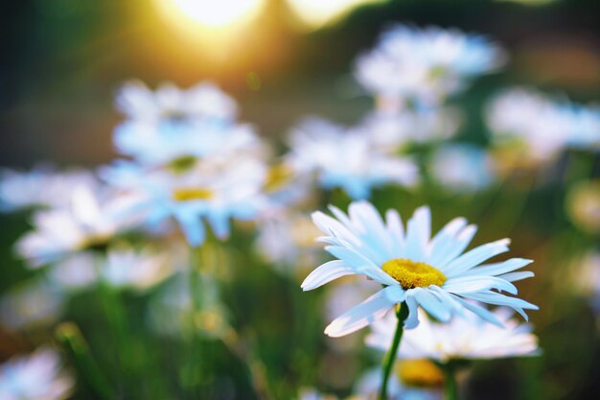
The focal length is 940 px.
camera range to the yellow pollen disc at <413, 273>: 25.9 cm.
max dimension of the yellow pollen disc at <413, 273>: 1.8 cm.
